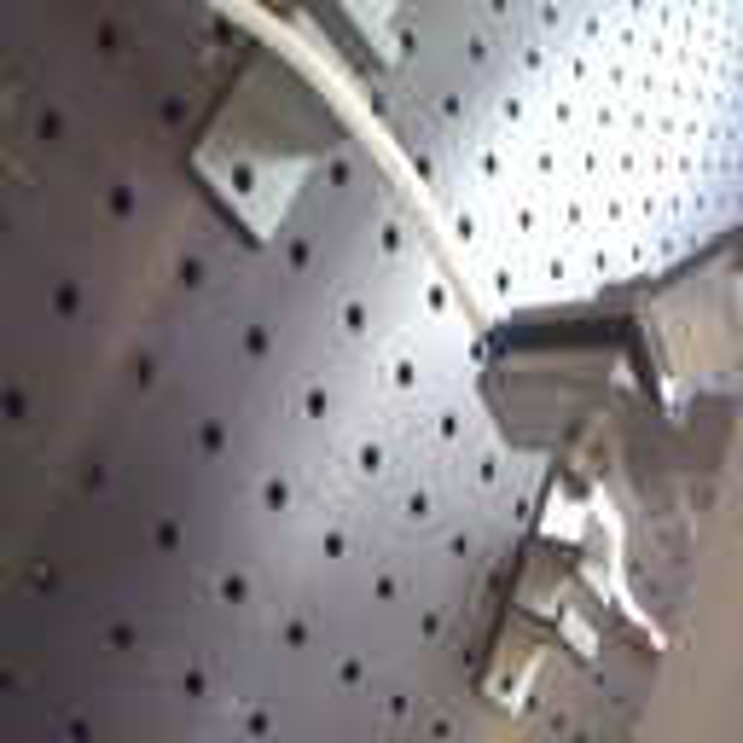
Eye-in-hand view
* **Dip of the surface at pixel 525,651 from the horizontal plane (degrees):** 2°
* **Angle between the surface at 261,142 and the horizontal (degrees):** 0°
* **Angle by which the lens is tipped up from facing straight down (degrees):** 35°
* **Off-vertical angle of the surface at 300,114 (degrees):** 2°
